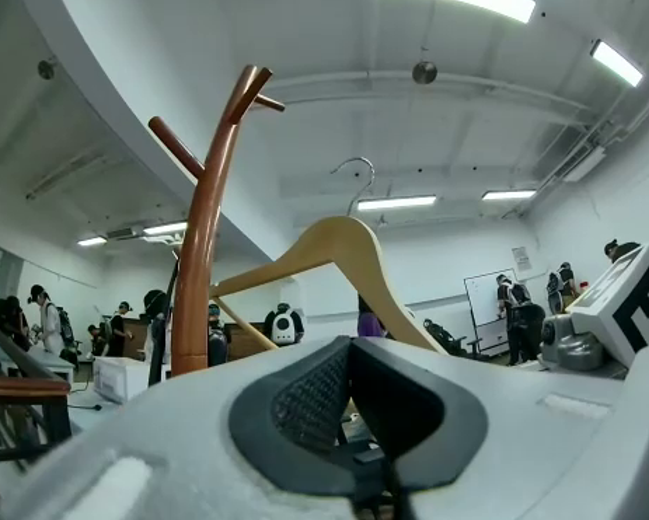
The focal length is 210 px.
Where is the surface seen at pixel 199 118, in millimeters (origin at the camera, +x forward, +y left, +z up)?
(1242, 944, 1011)

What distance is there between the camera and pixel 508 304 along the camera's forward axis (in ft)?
8.812

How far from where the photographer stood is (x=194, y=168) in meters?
0.215

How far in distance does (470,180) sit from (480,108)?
1.384m

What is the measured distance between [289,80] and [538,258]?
583.6 centimetres

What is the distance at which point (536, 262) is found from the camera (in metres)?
3.450

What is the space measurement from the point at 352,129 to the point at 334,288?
8.556 ft

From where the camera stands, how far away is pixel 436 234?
3.843 meters

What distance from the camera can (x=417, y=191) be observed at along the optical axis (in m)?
3.099

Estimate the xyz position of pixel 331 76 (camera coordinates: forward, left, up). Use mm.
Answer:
(1579, -35, 1744)

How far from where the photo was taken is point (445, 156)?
2656mm

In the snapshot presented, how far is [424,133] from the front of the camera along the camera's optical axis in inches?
90.64

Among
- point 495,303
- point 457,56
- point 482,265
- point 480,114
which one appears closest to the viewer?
point 457,56

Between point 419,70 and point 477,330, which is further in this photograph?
point 477,330

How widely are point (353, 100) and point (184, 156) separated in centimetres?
223.1

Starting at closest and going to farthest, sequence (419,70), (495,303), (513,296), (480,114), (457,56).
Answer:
(419,70) → (457,56) → (480,114) → (513,296) → (495,303)

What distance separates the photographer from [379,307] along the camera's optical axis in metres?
0.162

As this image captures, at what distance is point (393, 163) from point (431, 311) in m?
2.671

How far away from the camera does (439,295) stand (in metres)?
3.558

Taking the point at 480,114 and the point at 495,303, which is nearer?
the point at 480,114

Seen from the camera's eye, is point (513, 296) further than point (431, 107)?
Yes

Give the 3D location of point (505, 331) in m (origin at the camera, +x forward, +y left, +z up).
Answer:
(3.075, -3.298, -1.428)

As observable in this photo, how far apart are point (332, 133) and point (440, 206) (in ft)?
8.241
